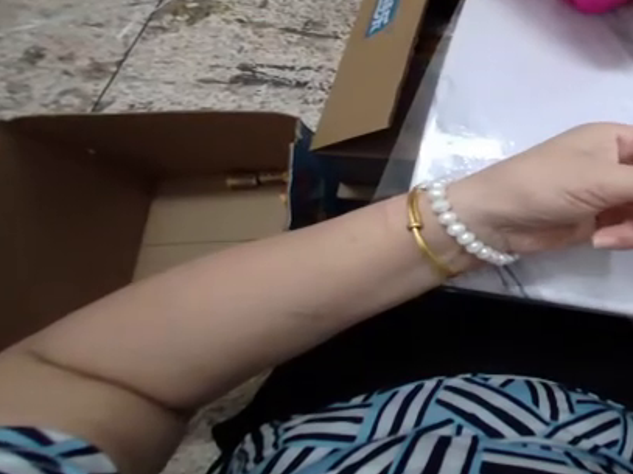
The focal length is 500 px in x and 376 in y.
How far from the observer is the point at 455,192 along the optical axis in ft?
0.761

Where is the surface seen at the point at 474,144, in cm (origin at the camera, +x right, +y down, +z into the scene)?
(8.4, -7.0, 30.8)

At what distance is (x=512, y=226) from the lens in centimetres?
22.0

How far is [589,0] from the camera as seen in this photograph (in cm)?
27.7

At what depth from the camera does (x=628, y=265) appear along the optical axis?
0.278 metres

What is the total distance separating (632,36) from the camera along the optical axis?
0.294 m

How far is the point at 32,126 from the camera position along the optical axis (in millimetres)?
910

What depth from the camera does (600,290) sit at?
279 mm

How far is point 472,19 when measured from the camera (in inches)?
12.65

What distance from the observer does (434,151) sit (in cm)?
31.6
